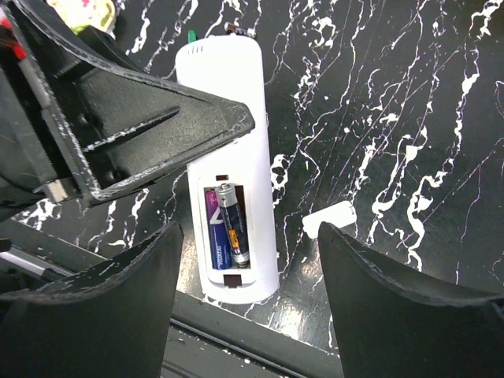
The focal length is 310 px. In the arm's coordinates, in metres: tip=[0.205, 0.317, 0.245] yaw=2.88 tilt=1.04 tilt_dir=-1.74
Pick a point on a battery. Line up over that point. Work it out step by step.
Battery: pixel (226, 190)
Going straight down, the gripper lands at: (255, 233)
Gap right in the image ≈ -0.012 m
Gap up in the image ≈ 0.021 m
Image right, in the arm's axes = (cos(yaw), sin(yaw)) = (cos(2.88), sin(2.88)) = (-0.966, 0.259)
Image up, in the arm's axes = (-sin(yaw), cos(yaw)) = (-0.259, -0.966)
Move = gap right · image right + gap up · image up = -0.012 · (-0.966, 0.259) + 0.021 · (-0.259, -0.966) = (0.006, -0.023) m
Target = tip + move = (0.205, 0.317) + (0.006, -0.023) = (0.211, 0.294) m
Length of the move = √(0.006² + (-0.023)²) = 0.024 m
Lined up already (within 0.02 m)? 0.024 ≥ 0.02, so no
